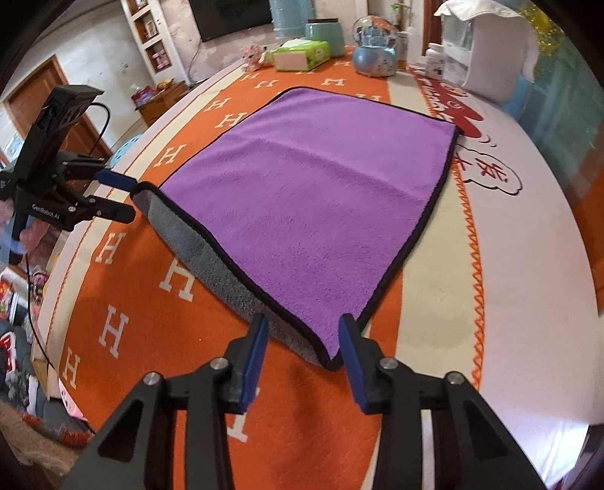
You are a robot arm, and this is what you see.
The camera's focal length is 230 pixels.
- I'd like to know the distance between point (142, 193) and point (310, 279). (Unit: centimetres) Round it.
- approx. 21cm
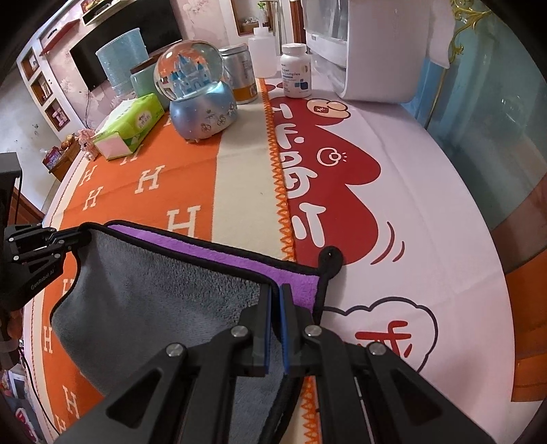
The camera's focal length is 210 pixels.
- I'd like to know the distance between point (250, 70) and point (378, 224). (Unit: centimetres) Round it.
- approx. 31cm
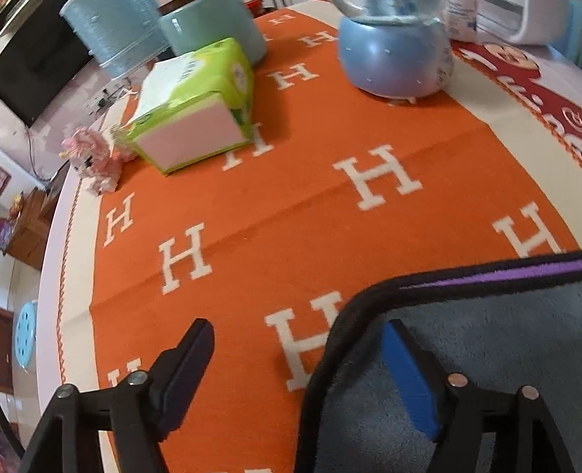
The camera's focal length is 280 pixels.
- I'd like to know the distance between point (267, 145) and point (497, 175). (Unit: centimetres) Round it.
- approx. 18cm
